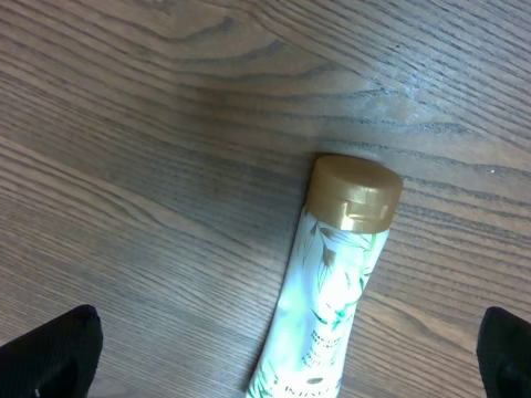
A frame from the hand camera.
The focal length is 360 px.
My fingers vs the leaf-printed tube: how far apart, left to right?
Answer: Right 35mm.
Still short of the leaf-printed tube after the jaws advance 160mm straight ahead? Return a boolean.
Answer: False
